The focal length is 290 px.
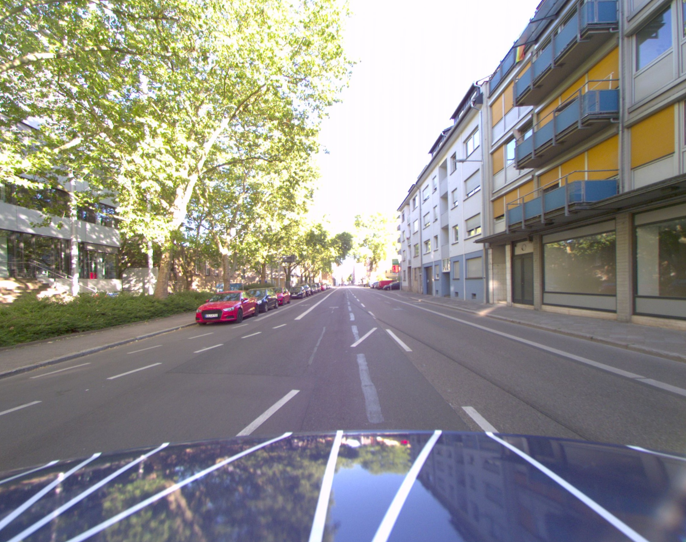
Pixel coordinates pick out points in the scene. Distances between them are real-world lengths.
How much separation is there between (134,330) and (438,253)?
2358 cm

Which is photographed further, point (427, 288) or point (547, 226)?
point (427, 288)

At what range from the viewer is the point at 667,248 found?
12890mm

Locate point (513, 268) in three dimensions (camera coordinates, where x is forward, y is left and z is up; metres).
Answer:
(15.10, -8.80, 0.10)

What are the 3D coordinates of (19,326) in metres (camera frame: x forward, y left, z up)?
(8.06, 9.18, -1.60)

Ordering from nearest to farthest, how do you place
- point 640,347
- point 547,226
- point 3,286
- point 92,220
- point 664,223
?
1. point 640,347
2. point 664,223
3. point 547,226
4. point 3,286
5. point 92,220

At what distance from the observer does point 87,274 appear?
24.5 meters

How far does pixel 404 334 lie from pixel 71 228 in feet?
73.7

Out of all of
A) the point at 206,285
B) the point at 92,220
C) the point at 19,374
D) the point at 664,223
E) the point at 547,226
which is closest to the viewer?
the point at 19,374

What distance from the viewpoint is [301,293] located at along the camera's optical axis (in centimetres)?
3171

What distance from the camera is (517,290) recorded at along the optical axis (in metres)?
14.9

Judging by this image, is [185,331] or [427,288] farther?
[427,288]

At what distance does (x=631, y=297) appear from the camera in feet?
29.2

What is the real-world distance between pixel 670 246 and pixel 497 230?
22.6ft

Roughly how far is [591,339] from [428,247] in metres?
24.7

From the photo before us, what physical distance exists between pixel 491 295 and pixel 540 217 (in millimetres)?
7365

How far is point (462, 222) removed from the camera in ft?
70.2

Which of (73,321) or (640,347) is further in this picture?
(73,321)

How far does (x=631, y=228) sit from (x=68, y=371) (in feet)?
50.7

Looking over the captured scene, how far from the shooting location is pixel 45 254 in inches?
1053

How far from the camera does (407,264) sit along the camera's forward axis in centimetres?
4098

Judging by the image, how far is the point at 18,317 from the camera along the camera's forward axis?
874 cm

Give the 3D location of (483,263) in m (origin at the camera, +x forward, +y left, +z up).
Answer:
(18.29, -8.75, 0.43)
